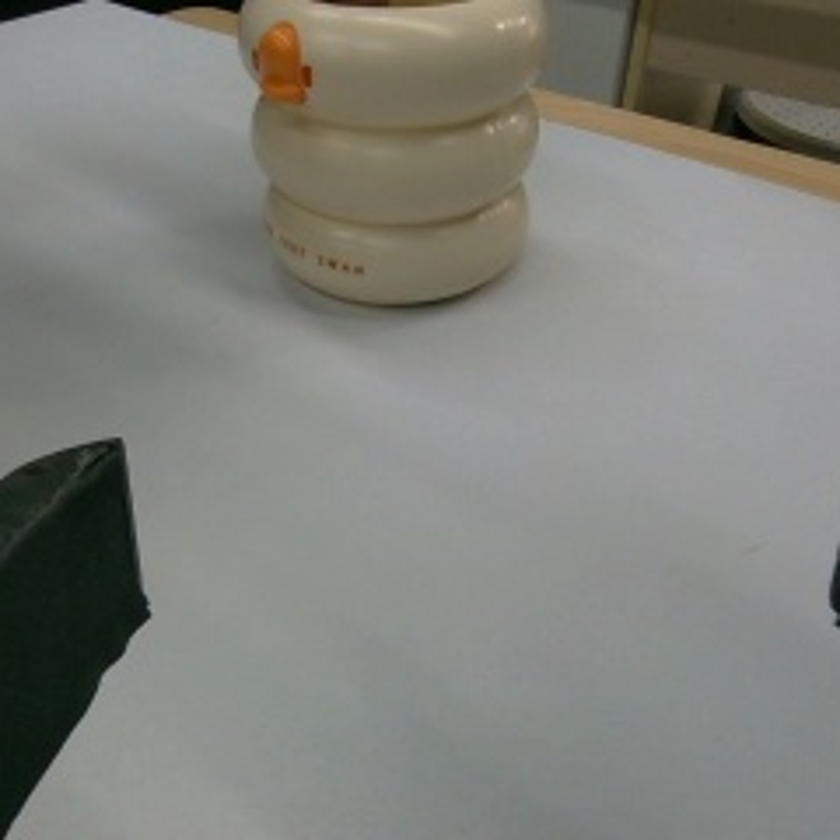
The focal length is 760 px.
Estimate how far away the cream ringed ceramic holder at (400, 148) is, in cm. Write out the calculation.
Physical size: about 9.2 cm
Edges: (257, 154), (530, 154)
Size in the image = 530 - 257 = 273 px
Distance from the camera = focal length * physical size / size in the image = 760 * 9.2 / 273 = 25.6 cm
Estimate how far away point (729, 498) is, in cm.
21.3
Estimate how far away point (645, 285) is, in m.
0.29
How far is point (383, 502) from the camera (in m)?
0.21
